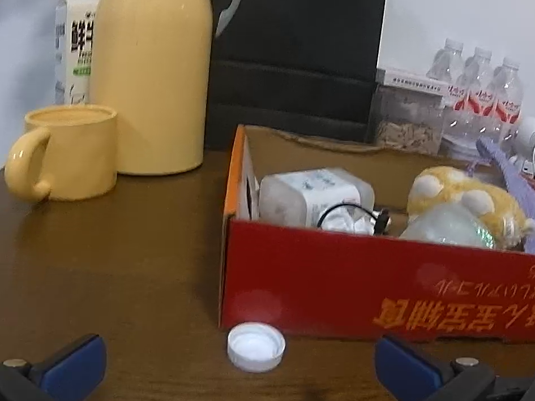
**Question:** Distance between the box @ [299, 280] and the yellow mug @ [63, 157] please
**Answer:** About 25.7 cm.

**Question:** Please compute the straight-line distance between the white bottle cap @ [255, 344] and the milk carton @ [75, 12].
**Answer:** About 46.2 cm.

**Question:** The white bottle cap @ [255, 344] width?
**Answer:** About 3.0 cm.

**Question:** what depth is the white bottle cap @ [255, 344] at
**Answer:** About 21.4 cm.

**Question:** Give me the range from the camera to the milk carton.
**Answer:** About 44.9 cm.

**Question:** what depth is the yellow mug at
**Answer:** About 35.8 cm.

